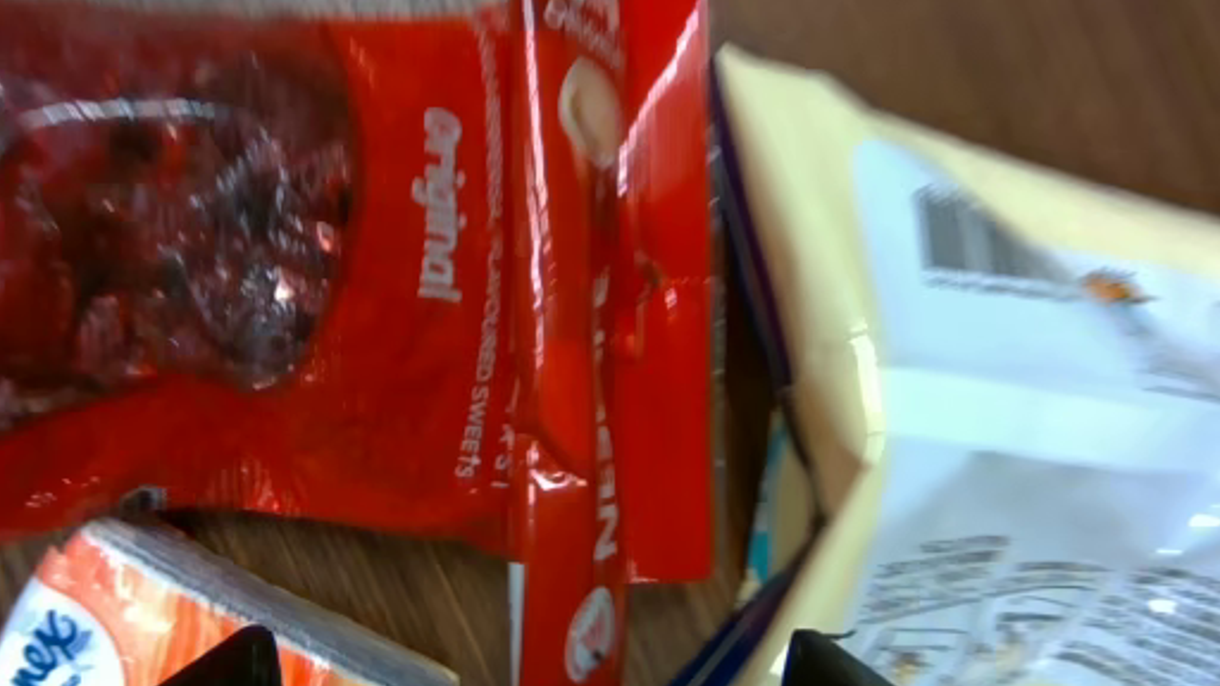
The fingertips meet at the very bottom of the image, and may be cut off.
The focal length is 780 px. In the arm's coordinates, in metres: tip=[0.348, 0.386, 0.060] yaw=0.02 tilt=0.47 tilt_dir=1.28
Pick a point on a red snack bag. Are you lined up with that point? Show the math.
Red snack bag: pixel (134, 363)
Where the gripper would land: (507, 615)
Error right in the image: about -0.057 m
Error up in the image: about 0.038 m
Image right, in the arm's axes = (cos(yaw), sin(yaw)) = (cos(0.02), sin(0.02)) = (1.000, 0.020)
Image up, in the arm's axes = (-sin(yaw), cos(yaw)) = (-0.020, 1.000)
Move = error right * image right + error up * image up = -0.057 * (1.000, 0.020) + 0.038 * (-0.020, 1.000) = (-0.058, 0.037) m
New position = tip + move = (0.348, 0.386) + (-0.058, 0.037) = (0.290, 0.423) m
Length of the move = sqrt((-0.058)^2 + 0.037^2) = 0.069 m
Lined up (within 0.02 m)? 0.069 >= 0.02, so no
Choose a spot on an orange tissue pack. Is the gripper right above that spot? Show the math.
Orange tissue pack: pixel (89, 668)
Where the gripper would land: (507, 615)
Error right in the image: about -0.066 m
Error up in the image: about -0.012 m
Image right, in the arm's axes = (cos(yaw), sin(yaw)) = (cos(0.02), sin(0.02)) = (1.000, 0.020)
Image up, in the arm's axes = (-sin(yaw), cos(yaw)) = (-0.020, 1.000)
Move = error right * image right + error up * image up = -0.066 * (1.000, 0.020) + (-0.012) * (-0.020, 1.000) = (-0.066, -0.013) m
New position = tip + move = (0.348, 0.386) + (-0.066, -0.013) = (0.282, 0.373) m
Length of the move = sqrt((-0.066)^2 + (-0.013)^2) = 0.067 m
Lined up (within 0.02 m)? 0.067 >= 0.02, so no
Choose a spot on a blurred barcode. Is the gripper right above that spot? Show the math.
Blurred barcode: pixel (966, 227)
Where the gripper would land: (507, 615)
Error right in the image: about 0.074 m
Error up in the image: about 0.061 m
Image right, in the arm's axes = (cos(yaw), sin(yaw)) = (cos(0.02), sin(0.02)) = (1.000, 0.020)
Image up, in the arm's axes = (-sin(yaw), cos(yaw)) = (-0.020, 1.000)
Move = error right * image right + error up * image up = 0.074 * (1.000, 0.020) + 0.061 * (-0.020, 1.000) = (0.073, 0.062) m
New position = tip + move = (0.348, 0.386) + (0.073, 0.062) = (0.421, 0.448) m
Length of the move = sqrt(0.073^2 + 0.062^2) = 0.096 m
Lined up (within 0.02 m)? 0.096 >= 0.02, so no
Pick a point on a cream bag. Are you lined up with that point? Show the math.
Cream bag: pixel (1037, 432)
Where the gripper would land: (507, 615)
Error right in the image: about 0.084 m
Error up in the image: about 0.027 m
Image right, in the arm's axes = (cos(yaw), sin(yaw)) = (cos(0.02), sin(0.02)) = (1.000, 0.020)
Image up, in the arm's axes = (-sin(yaw), cos(yaw)) = (-0.020, 1.000)
Move = error right * image right + error up * image up = 0.084 * (1.000, 0.020) + 0.027 * (-0.020, 1.000) = (0.083, 0.029) m
New position = tip + move = (0.348, 0.386) + (0.083, 0.029) = (0.431, 0.415) m
Length of the move = sqrt(0.083^2 + 0.029^2) = 0.088 m
Lined up (within 0.02 m)? 0.088 >= 0.02, so no
